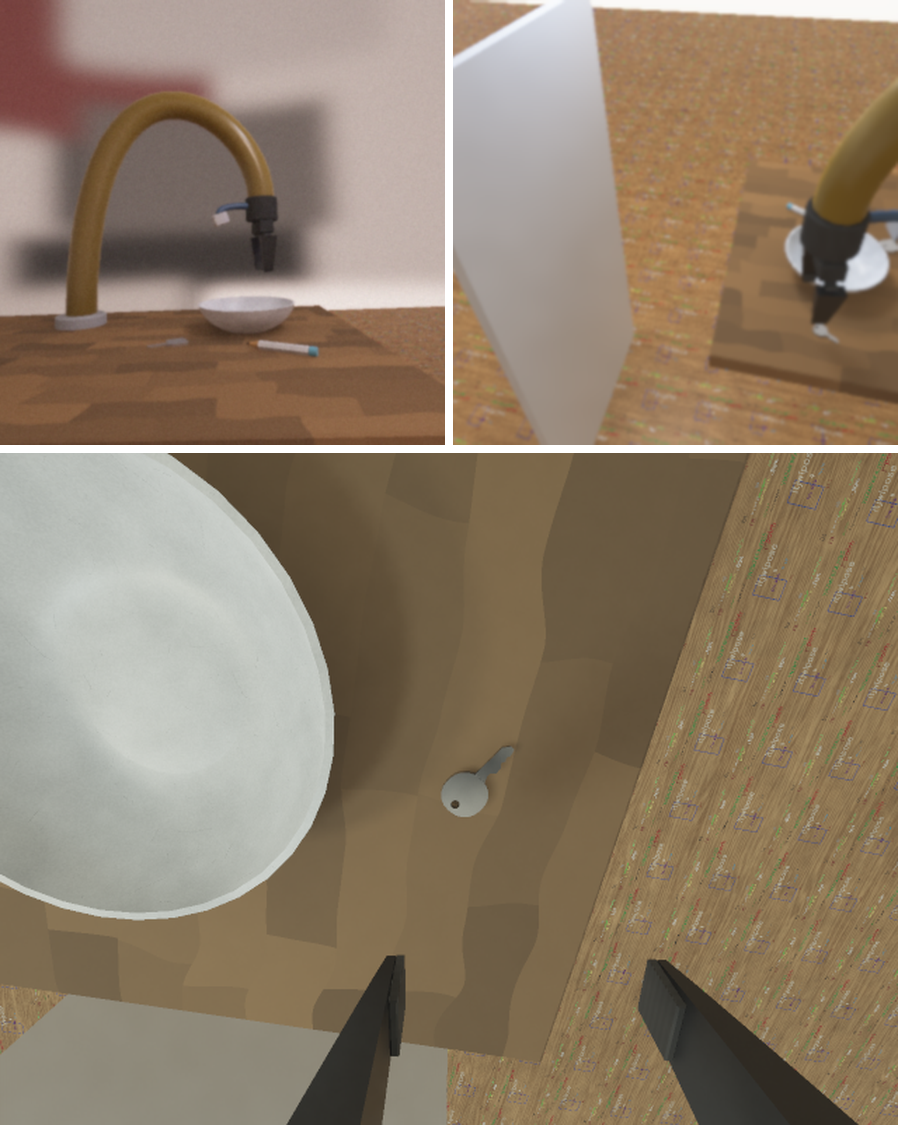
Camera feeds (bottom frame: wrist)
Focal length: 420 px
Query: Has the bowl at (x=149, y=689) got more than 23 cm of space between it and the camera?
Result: No
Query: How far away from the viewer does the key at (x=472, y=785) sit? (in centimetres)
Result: 18.3 cm
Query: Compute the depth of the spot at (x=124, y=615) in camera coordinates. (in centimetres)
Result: 16.1 cm
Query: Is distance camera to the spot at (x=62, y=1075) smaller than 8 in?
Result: No
